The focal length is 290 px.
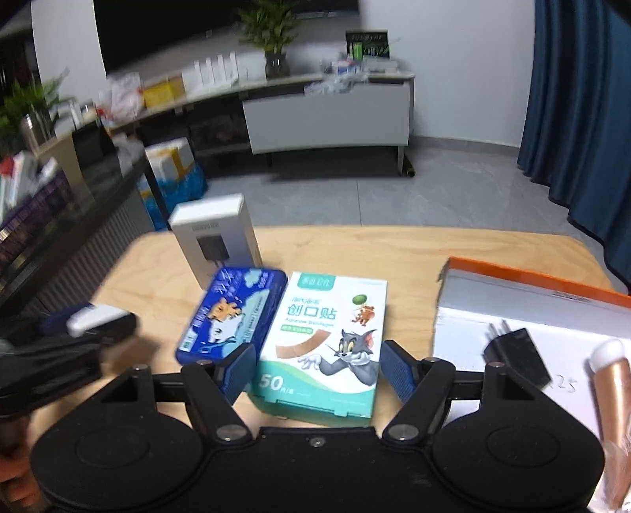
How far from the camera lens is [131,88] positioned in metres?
0.994

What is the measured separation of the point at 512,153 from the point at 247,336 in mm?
1788

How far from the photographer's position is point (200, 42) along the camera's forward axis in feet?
3.360

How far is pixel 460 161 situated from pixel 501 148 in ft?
1.126

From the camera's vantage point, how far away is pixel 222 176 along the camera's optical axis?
133.0cm

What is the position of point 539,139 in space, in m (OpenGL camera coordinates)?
(1.081, 0.674, -1.010)

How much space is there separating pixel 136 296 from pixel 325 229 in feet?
0.684

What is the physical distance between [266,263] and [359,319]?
4.92 inches

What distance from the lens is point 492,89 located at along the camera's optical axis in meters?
1.082

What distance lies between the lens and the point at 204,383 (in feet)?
0.264

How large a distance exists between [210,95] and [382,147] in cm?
89.0

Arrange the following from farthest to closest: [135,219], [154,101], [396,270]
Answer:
[154,101] > [135,219] > [396,270]

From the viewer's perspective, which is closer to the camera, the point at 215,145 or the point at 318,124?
the point at 318,124

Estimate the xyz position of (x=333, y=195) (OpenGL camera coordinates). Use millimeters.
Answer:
(62, 316, -1097)

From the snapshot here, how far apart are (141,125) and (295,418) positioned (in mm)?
1438

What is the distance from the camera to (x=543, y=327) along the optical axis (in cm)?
18.2

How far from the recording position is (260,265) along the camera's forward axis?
24.8 centimetres

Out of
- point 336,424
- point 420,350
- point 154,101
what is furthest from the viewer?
point 154,101

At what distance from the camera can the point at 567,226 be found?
2.888 feet

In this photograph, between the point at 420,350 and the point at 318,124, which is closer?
the point at 420,350

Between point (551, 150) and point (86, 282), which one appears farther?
point (551, 150)

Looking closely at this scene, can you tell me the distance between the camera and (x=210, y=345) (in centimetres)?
17.2

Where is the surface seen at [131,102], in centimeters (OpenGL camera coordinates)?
(-88.1, 82.9, -99.9)
